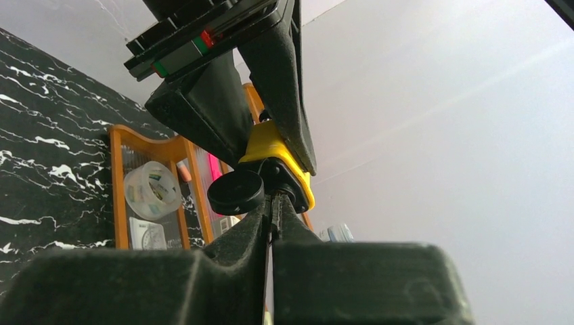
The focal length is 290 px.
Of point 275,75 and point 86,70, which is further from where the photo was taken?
point 86,70

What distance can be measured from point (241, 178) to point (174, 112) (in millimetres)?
49

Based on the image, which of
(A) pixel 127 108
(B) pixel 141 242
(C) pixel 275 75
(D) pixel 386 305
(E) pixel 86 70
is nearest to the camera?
(D) pixel 386 305

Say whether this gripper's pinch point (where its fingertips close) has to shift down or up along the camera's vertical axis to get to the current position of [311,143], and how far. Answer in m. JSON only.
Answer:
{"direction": "up", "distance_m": 0.030}

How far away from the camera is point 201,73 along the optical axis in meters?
0.15

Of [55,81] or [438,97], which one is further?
[438,97]

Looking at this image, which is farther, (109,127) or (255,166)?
(109,127)

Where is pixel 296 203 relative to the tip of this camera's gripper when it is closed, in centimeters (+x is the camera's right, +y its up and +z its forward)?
(1.2, -0.2, 0.7)

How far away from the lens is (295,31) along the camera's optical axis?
0.548 ft

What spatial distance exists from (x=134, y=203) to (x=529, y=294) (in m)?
0.75

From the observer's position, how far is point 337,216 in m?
0.67

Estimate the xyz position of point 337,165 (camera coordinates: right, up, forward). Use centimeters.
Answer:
(11.9, 0.0, 70.1)

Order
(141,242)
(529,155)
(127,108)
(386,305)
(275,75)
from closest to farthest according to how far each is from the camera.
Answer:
(386,305), (275,75), (141,242), (529,155), (127,108)

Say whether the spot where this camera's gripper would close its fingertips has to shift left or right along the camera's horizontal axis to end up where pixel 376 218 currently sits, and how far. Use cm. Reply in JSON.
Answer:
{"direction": "right", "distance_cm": 20.3}

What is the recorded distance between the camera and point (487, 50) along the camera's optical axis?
0.65 meters

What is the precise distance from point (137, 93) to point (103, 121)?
19.1cm

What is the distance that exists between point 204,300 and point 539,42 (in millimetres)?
852

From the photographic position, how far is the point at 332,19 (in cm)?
80.0

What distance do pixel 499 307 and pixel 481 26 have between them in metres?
0.60

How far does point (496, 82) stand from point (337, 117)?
0.35 m

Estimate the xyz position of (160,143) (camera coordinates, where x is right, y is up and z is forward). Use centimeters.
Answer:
(-28.8, 4.9, 66.0)

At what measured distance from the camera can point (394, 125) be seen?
0.68m

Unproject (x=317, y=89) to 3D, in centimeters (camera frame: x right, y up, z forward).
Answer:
(7.9, 19.9, 76.5)

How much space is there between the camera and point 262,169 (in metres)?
0.14

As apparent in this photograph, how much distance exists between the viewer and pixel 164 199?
596mm

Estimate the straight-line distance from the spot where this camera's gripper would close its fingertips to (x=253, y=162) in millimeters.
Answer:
23

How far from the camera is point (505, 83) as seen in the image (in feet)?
2.05
